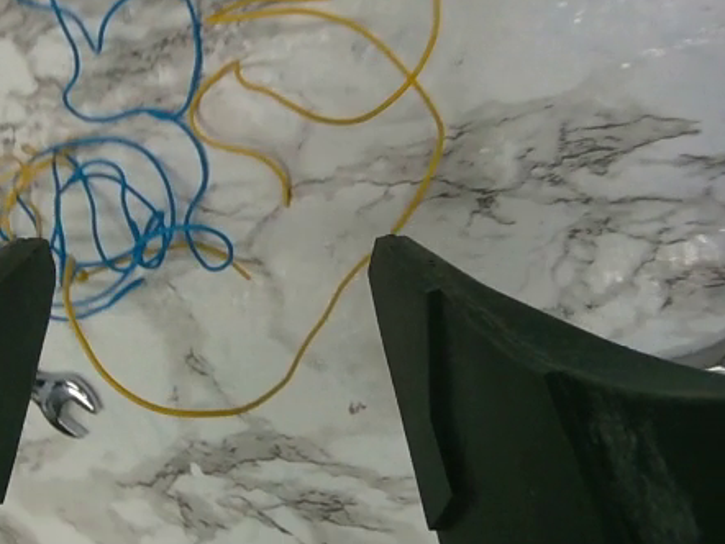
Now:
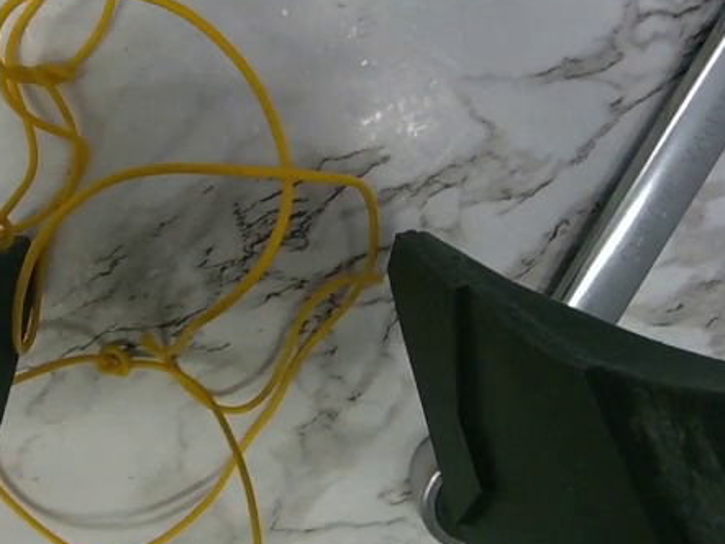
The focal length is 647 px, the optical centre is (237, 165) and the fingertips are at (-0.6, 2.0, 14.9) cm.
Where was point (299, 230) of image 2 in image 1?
[602, 160]
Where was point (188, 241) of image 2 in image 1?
[518, 138]
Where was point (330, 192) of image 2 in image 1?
[638, 141]
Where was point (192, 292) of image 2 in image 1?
[504, 174]
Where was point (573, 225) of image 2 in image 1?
out of view
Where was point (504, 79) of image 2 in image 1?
out of view
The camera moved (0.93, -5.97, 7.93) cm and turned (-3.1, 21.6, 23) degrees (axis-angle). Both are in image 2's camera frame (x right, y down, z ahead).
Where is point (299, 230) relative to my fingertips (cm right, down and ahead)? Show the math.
Match in image 1: (602, 160)
Lens distortion: small
Without the rotation = (602, 160) rotated by (3.1, -21.6, -23) degrees = (300, 47)
Disparity in y = 47 - 230 = -183 px
Pixels from centre = 47 - 165 = -118 px
Depth = (focal length * move down - pixels from centre * move ahead) / disparity = (647 * (-5.97) - (-118) * 7.93) / (-183) = (-3862.59 - (-935.74)) / (-183) = -2926.85 / (-183) = 16.0 cm
Right of the camera = (x - centre x) * depth / focal length = (299 - 237) * 16.0 / 647 = 1.5 cm
Down from the camera = (y - centre y) * depth / focal length = (230 - 165) * 16.0 / 647 = 1.6 cm
From the fingertips = (right, down, depth) - fingertips = (1.5, 1.6, 16.0) - (-0.6, 2.0, 14.9) = (2.1, -0.4, 1.1) cm
Between the fingers? maybe
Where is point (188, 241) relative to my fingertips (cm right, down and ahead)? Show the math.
Match in image 1: (518, 138)
Lens distortion: small
Without the rotation = (518, 138) rotated by (3.1, -21.6, -23) degrees = (229, 53)
Disparity in y = 53 - 241 = -188 px
Pixels from centre = 53 - 165 = -112 px
Depth = (focal length * move down - pixels from centre * move ahead) / disparity = (647 * (-5.97) - (-112) * 7.93) / (-188) = (-3862.59 - (-888.16)) / (-188) = -2974.43 / (-188) = 15.8 cm
Right of the camera = (x - centre x) * depth / focal length = (188 - 237) * 15.8 / 647 = -1.2 cm
Down from the camera = (y - centre y) * depth / focal length = (241 - 165) * 15.8 / 647 = 1.9 cm
From the fingertips = (right, down, depth) - fingertips = (-1.2, 1.9, 15.8) - (-0.6, 2.0, 14.9) = (-0.6, -0.1, 0.9) cm
Between the fingers? maybe
